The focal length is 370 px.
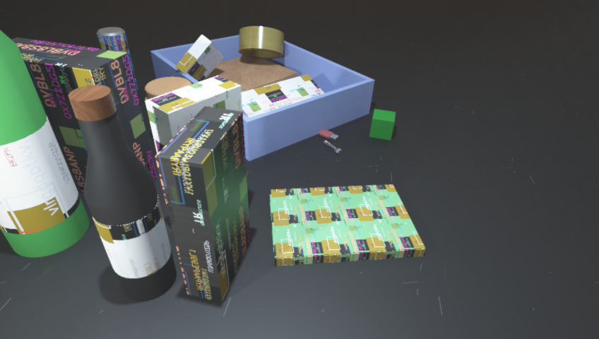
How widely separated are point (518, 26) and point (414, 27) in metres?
0.422

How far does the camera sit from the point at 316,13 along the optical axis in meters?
1.468

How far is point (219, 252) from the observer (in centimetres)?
36.7

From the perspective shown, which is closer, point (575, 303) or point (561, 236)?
point (575, 303)

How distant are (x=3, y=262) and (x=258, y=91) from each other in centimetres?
45.1

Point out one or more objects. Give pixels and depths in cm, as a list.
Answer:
- book (341,225): 48.6 cm
- box (208,199): 31.7 cm
- USB stick (328,134): 68.7 cm
- cube (382,124): 67.9 cm

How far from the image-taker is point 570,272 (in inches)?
17.92

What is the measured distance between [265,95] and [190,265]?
1.288 ft

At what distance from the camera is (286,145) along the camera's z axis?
66.2 centimetres

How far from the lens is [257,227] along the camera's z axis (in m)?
0.498

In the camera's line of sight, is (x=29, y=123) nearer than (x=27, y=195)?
Yes

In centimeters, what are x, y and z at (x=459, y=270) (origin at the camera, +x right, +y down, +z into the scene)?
(19.6, 12.4, 45.1)

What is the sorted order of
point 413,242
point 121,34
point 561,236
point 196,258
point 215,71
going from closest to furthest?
point 196,258, point 413,242, point 561,236, point 121,34, point 215,71

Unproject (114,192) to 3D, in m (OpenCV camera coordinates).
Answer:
(-0.159, 0.020, 0.317)

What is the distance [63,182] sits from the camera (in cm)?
43.0

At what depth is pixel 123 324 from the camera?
14.90 inches

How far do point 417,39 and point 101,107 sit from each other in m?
1.152

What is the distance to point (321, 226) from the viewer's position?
0.483 metres
